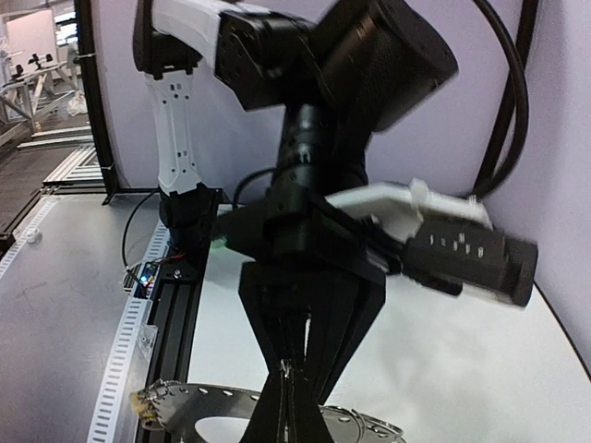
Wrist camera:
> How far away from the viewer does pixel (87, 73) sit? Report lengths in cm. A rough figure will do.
About 55 centimetres from the camera.
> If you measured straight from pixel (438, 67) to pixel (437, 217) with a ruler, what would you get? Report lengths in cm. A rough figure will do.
Just about 7 centimetres.
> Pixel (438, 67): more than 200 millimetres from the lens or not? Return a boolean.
false
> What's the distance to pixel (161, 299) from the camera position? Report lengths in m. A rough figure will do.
It's 0.49 metres away.
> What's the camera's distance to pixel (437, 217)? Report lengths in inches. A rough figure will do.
It's roughly 4 inches from the lens.
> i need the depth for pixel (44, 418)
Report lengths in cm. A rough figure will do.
Roughly 29 centimetres from the viewpoint.
